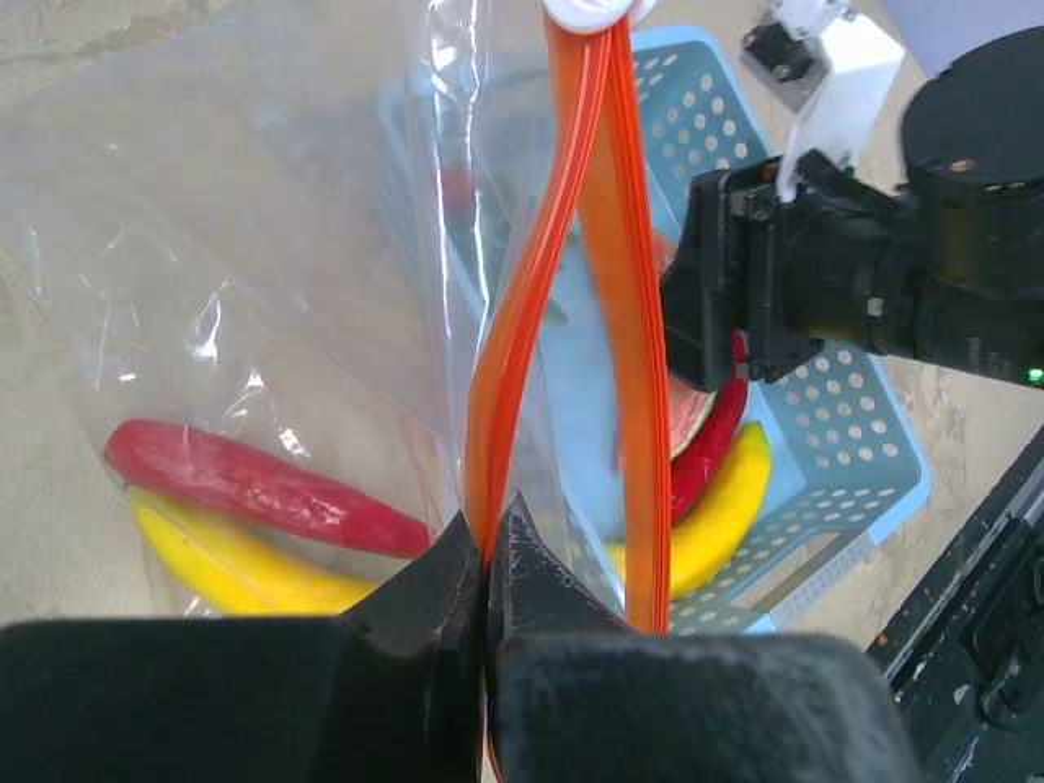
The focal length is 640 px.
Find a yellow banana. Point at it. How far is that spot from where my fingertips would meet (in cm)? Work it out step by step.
Where the fingertips would meet: pixel (495, 504), depth ≈ 14.8 cm
Yellow banana: pixel (708, 537), depth ≈ 33.9 cm
Ahead = object depth - fingertip depth = 33.9 - 14.8 = 19.1 cm
Right of the fingertips ≈ 10.4 cm
Down from the fingertips ≈ 5.0 cm
Straight-line distance = √(ahead² + right² + down²) = √(19.1² + 10.4² + 5.0²) = 22.3 cm
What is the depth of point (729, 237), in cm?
26.8
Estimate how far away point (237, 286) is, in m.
0.309
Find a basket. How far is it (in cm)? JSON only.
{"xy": [850, 480], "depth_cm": 38.6}
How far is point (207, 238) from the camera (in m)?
0.308
